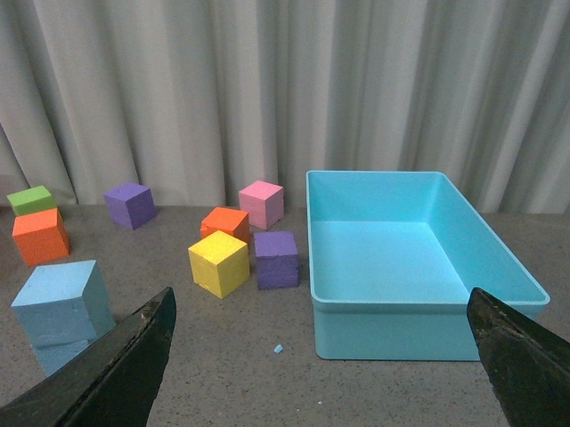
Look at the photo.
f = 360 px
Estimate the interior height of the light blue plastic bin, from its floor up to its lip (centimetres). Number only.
10

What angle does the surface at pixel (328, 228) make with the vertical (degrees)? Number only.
89

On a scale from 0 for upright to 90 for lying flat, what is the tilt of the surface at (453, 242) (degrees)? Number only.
2

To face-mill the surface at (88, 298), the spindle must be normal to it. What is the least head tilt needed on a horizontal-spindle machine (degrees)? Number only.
1

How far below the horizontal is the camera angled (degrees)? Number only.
29

